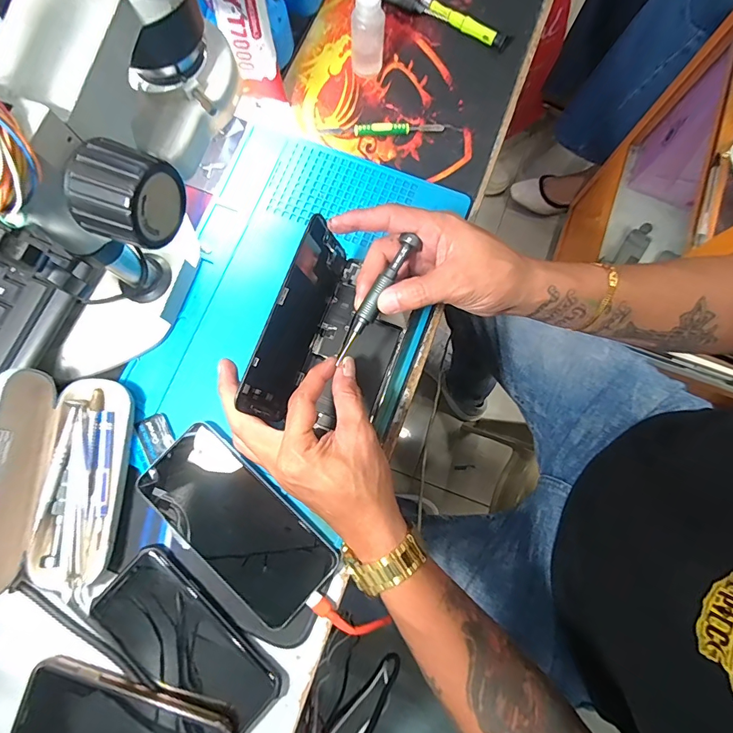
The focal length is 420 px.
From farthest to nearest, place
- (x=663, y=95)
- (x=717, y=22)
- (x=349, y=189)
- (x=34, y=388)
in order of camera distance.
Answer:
(x=663, y=95)
(x=717, y=22)
(x=349, y=189)
(x=34, y=388)

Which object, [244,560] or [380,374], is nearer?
[380,374]

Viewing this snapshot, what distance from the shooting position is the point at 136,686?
1.033 feet

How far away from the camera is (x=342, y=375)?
31.7 cm

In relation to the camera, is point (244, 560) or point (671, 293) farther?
point (244, 560)

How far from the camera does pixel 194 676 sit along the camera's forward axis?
1.250ft

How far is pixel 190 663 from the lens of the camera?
15.49 inches

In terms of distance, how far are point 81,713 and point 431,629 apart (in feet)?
0.947

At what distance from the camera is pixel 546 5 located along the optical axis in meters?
0.440

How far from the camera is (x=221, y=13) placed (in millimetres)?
339

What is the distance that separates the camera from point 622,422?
49.9cm

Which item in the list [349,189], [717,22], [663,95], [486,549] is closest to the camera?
[349,189]

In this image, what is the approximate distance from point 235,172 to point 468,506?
911mm

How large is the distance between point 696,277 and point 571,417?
0.240 metres

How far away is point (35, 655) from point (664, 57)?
115.9 cm

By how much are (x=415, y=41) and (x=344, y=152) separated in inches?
5.78

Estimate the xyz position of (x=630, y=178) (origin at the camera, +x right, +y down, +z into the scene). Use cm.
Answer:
(52.7, -37.7, 83.6)

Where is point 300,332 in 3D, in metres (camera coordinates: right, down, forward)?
(-0.054, -0.028, 0.343)

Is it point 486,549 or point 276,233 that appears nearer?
point 276,233

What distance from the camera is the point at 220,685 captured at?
0.383 metres

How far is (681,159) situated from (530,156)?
1.697 ft

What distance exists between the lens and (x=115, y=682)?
316 millimetres

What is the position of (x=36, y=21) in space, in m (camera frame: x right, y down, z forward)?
(-0.173, -0.181, 0.219)
